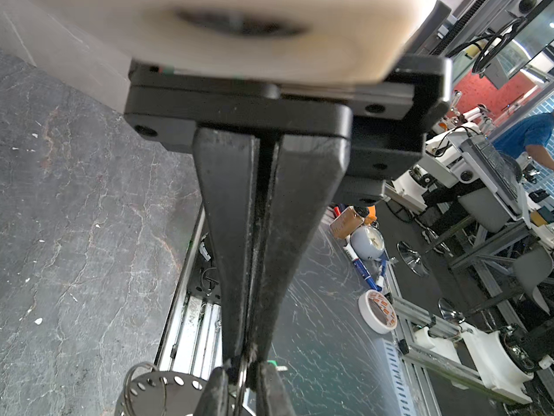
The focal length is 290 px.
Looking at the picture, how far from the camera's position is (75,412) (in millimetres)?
299

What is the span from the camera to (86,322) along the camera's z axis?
357 millimetres

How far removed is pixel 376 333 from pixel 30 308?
25.54 inches

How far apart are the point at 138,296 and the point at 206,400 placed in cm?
40.2

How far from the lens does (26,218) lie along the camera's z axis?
388mm

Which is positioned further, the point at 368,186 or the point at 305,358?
the point at 305,358

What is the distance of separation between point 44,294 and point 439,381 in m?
0.85

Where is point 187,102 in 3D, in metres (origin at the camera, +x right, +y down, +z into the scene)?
(-0.028, -0.030, 0.088)

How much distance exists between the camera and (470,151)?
1.879ft

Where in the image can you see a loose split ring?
[146, 395]

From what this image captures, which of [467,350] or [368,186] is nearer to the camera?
[368,186]

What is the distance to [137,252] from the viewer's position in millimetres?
461

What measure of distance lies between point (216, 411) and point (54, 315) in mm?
388

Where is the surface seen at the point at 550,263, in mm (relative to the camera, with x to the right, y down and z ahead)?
(1897, 372, 2305)

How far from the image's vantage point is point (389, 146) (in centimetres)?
10.8

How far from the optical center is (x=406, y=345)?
0.68m

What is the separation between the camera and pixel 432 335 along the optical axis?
816 millimetres

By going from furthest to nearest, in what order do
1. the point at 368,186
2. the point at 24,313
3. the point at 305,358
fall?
the point at 305,358, the point at 24,313, the point at 368,186
